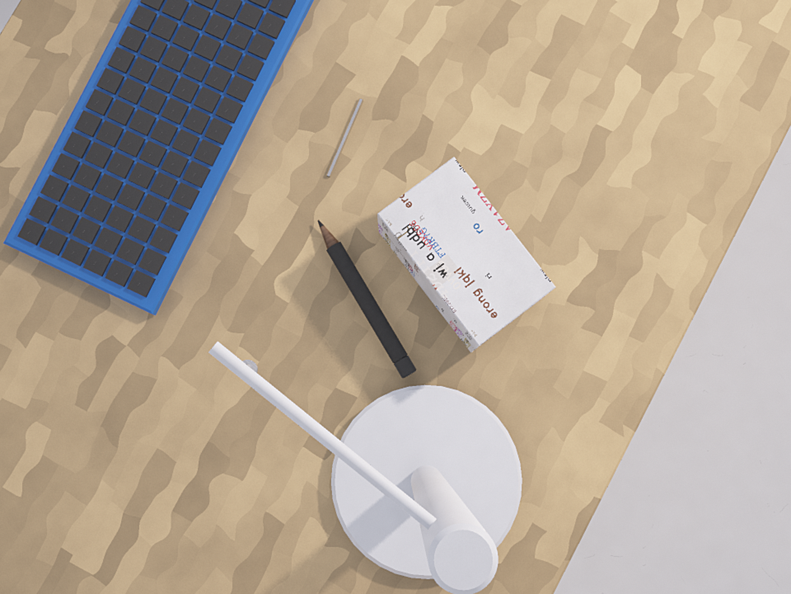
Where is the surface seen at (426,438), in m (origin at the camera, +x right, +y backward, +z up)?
(0.023, -0.754, -0.107)

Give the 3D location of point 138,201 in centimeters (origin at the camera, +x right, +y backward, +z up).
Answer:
(-20.0, -77.3, 7.4)

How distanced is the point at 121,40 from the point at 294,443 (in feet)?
1.13

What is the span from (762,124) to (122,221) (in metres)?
0.51

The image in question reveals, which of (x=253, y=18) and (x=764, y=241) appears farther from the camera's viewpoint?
(x=764, y=241)

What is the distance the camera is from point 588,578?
4.949 feet

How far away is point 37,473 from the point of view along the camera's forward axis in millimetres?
766

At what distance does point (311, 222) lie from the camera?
2.587ft

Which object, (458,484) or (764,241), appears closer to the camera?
(458,484)

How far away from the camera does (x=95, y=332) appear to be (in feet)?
2.55

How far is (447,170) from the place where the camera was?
718 mm

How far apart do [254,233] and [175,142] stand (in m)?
0.09

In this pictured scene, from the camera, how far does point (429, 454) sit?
29.64 inches

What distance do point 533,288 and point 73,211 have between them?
14.16 inches

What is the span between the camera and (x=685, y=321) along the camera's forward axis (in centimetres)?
77.9

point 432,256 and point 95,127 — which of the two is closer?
point 432,256

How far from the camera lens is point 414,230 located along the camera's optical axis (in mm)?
713
